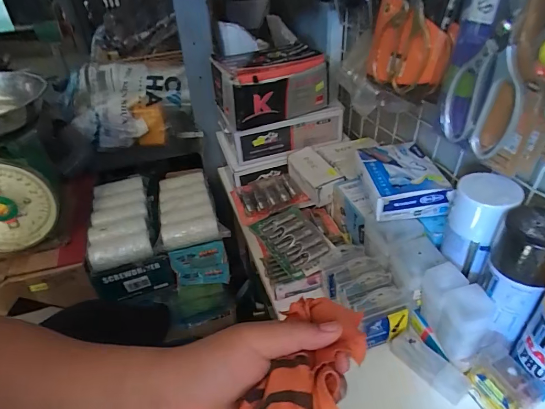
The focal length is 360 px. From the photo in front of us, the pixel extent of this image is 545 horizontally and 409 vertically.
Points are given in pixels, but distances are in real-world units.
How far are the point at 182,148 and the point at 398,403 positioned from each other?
2.089ft

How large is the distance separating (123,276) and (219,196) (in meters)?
0.352

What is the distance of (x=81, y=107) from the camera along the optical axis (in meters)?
0.754

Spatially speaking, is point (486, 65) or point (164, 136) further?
point (164, 136)

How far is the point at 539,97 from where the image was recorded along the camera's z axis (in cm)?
33.1

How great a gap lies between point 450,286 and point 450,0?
32.5cm

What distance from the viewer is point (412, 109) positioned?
0.581 metres

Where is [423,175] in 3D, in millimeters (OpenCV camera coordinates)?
(210, -40, 495)

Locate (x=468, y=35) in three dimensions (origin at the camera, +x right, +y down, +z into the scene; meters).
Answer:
(0.209, -0.180, 0.380)

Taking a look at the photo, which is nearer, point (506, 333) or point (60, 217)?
point (506, 333)

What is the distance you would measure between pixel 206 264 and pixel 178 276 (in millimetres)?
50

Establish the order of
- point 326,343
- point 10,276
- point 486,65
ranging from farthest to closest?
point 10,276
point 486,65
point 326,343

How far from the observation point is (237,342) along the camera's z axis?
0.248 metres

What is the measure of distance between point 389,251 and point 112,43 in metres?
0.899

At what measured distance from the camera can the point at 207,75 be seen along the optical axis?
728mm

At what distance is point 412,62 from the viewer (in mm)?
473

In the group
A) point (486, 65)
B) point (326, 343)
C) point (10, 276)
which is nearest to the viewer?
point (326, 343)

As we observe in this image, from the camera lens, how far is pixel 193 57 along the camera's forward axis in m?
0.735

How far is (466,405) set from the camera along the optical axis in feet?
1.319

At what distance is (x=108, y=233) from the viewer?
575 millimetres

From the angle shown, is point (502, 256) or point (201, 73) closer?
point (502, 256)

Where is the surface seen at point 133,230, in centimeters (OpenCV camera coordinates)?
(-22.2, 4.2, 57.0)

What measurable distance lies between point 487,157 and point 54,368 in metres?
0.451
